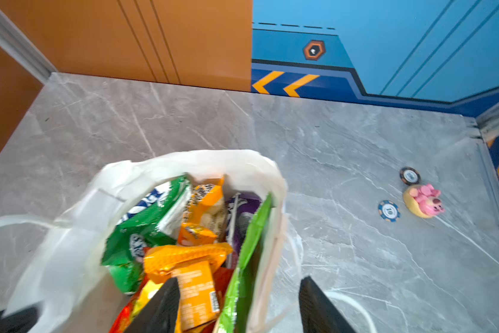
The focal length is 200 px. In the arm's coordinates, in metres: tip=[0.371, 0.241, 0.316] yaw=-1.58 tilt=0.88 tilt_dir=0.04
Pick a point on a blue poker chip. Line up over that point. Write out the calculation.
Blue poker chip: at (388, 211)
Spot straight below the gripper: (242, 278)
Gap right in the image ≈ 0.289 m
Gap up in the image ≈ 0.103 m
Image right, in the arm's axes = (cos(yaw), sin(yaw)) = (cos(-1.58), sin(-1.58)) = (-0.009, -1.000)
Image up, in the arm's axes = (-sin(yaw), cos(yaw)) = (1.000, -0.009)
Move = gap right * image right + gap up * image up = 0.289 * (-0.009, -1.000) + 0.103 * (1.000, -0.009) = (0.100, -0.290) m
Target = tip + move = (0.371, 0.241) + (0.100, -0.290) = (0.471, -0.049) m
Length of the move = sqrt(0.100^2 + (-0.290)^2) = 0.307 m
Lined up already (within 0.02 m)? 0.307 >= 0.02, so no
